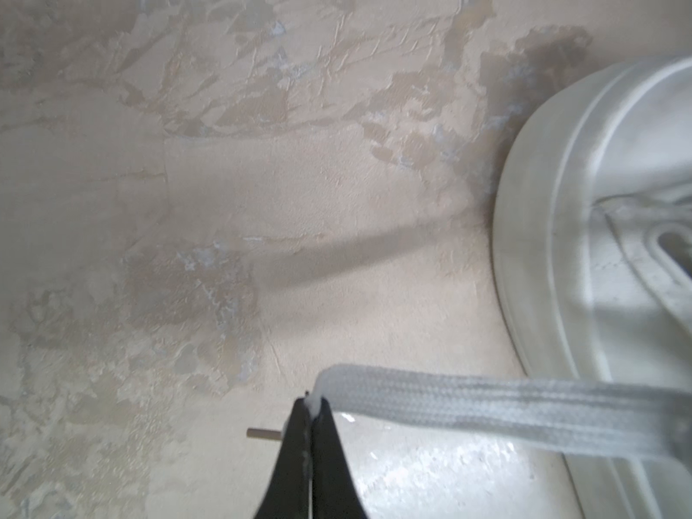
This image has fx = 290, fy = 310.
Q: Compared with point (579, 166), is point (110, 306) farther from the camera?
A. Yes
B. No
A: A
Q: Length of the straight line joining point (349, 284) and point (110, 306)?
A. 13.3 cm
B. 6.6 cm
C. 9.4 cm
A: A
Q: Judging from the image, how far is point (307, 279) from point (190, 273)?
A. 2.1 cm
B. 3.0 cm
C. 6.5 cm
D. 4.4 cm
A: C
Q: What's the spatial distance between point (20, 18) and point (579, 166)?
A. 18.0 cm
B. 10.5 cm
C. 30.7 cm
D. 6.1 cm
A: C
